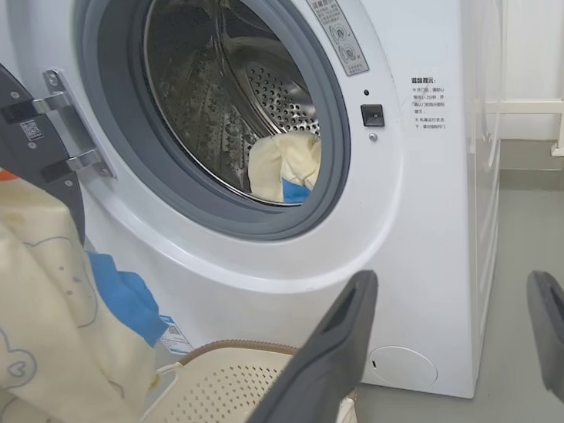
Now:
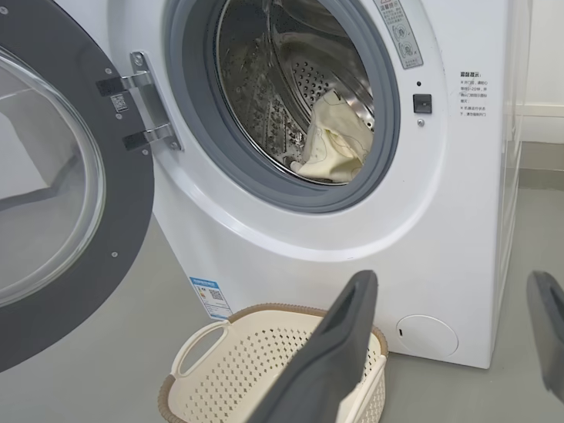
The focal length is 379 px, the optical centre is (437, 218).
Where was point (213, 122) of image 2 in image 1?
[147, 144]
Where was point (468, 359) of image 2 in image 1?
[450, 389]
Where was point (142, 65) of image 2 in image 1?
[58, 85]
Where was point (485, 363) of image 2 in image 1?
[468, 392]
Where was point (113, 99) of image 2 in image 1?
[24, 126]
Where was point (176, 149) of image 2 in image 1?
[108, 176]
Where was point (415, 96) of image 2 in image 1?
[364, 107]
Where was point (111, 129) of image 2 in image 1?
[23, 161]
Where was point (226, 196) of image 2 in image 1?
[169, 224]
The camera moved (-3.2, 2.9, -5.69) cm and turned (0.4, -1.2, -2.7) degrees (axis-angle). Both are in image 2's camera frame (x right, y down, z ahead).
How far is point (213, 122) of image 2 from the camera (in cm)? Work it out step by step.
In image 1: (147, 144)
Lens distortion: too large to triangulate
Depth ≈ 53.1 cm
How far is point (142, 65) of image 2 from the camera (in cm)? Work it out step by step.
In image 1: (58, 85)
Lens distortion: too large to triangulate
Depth ≈ 47.6 cm
